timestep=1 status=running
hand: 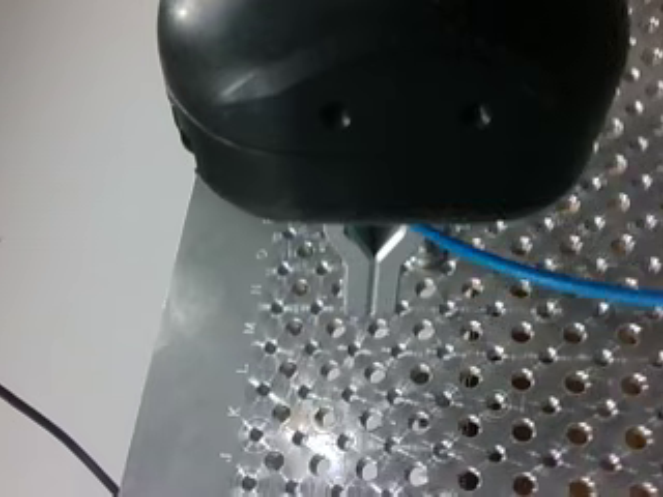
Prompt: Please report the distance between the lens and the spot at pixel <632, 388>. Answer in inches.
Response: around 9.6 inches

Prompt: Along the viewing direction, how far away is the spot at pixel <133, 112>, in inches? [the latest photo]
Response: around 15.3 inches

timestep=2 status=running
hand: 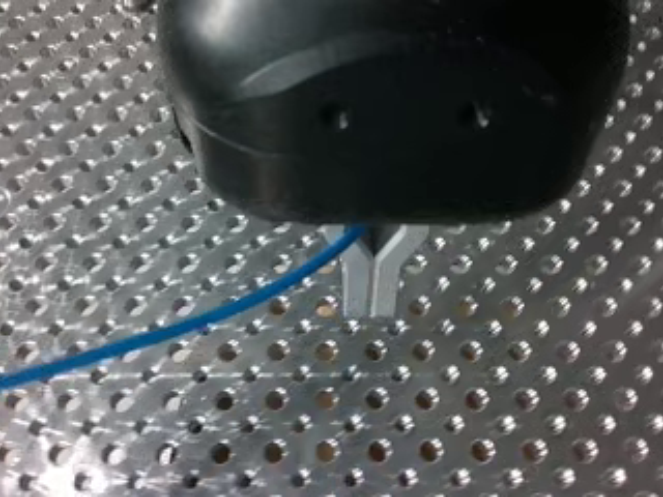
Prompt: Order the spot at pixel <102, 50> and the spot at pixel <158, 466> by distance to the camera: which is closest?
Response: the spot at pixel <158, 466>

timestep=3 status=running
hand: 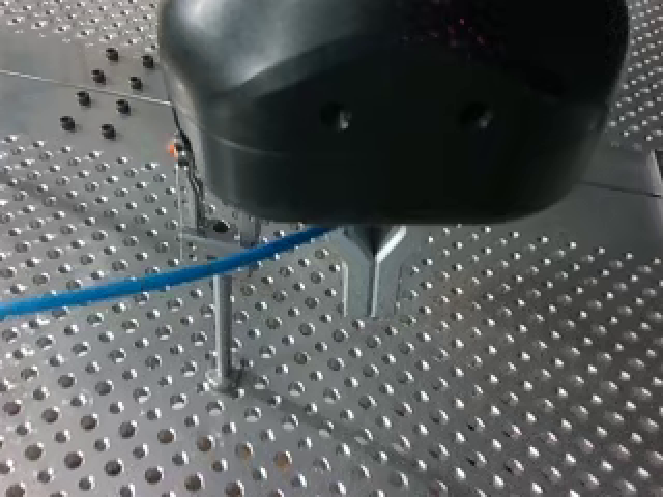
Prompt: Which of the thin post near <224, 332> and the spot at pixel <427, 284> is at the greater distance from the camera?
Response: the spot at pixel <427, 284>

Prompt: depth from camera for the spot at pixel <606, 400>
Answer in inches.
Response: around 14.4 inches

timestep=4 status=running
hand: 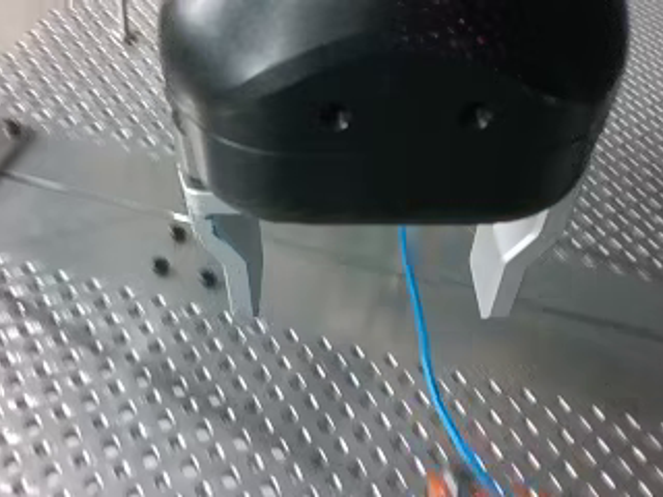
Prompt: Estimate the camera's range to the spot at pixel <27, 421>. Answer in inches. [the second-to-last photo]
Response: around 12.4 inches

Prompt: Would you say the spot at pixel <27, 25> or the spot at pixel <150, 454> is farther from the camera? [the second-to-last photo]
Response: the spot at pixel <27, 25>

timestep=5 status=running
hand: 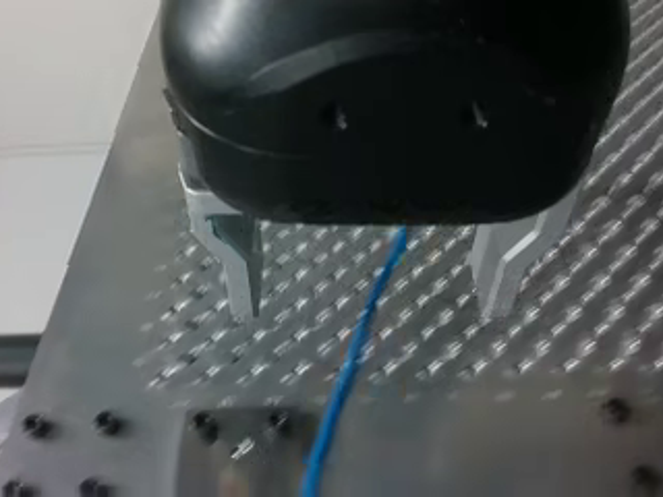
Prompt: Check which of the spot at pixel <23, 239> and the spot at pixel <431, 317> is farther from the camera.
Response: the spot at pixel <23, 239>

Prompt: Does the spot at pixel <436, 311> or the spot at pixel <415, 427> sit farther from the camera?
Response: the spot at pixel <436, 311>

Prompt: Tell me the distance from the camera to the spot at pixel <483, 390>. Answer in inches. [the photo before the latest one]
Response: around 14.3 inches

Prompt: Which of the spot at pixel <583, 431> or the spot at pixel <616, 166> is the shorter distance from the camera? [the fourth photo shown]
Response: the spot at pixel <583, 431>

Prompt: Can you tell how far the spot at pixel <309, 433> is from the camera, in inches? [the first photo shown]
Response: around 10.5 inches

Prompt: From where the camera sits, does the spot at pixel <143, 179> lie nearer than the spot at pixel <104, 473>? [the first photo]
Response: no

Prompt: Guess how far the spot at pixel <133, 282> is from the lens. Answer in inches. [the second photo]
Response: around 10.6 inches

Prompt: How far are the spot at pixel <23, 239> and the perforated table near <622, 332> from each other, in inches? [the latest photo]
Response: around 52.8 inches

